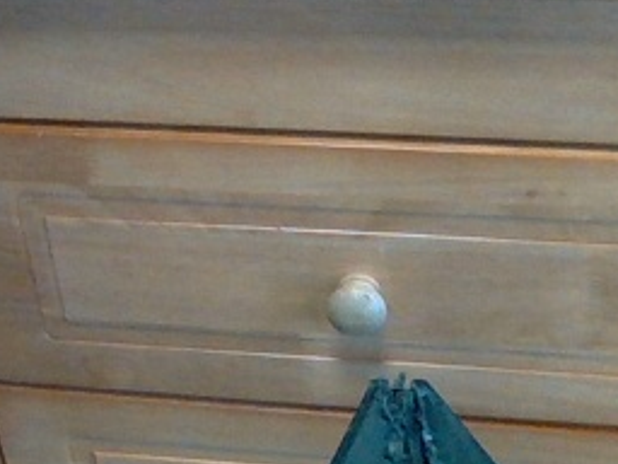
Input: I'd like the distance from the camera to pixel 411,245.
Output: Around 39.3 centimetres.
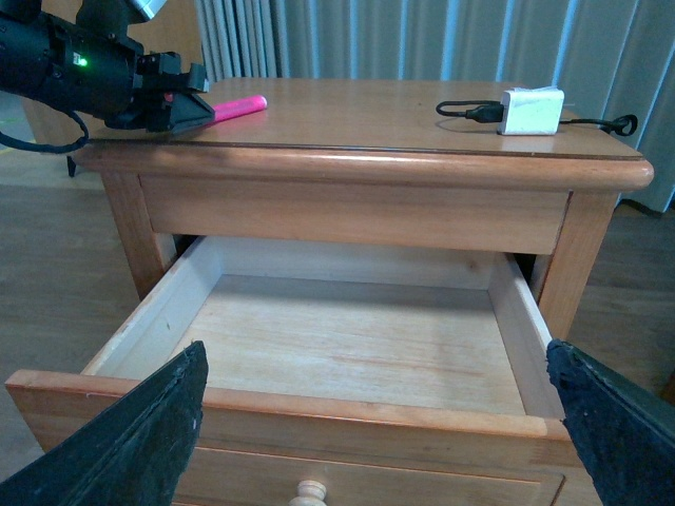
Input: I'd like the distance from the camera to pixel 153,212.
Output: Around 39.3 centimetres.
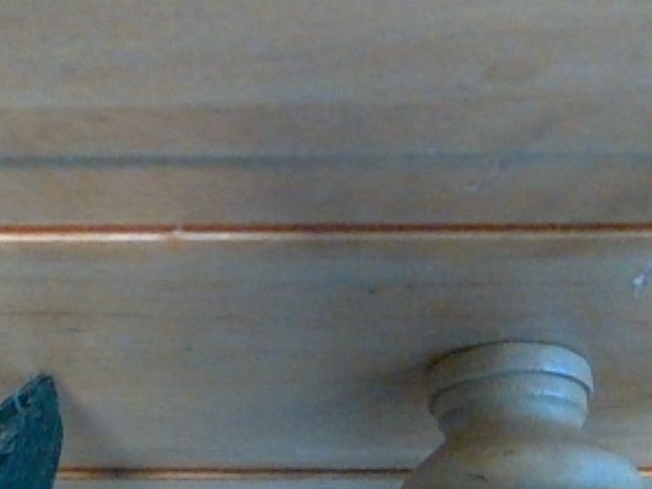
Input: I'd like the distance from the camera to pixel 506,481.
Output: Around 8.3 centimetres.
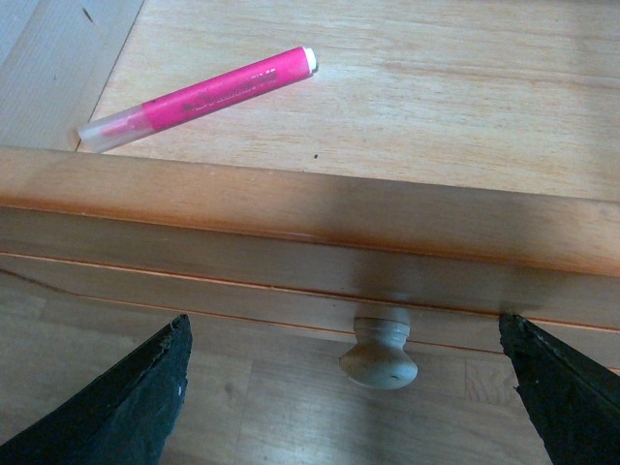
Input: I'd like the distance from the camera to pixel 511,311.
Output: Around 9.8 centimetres.
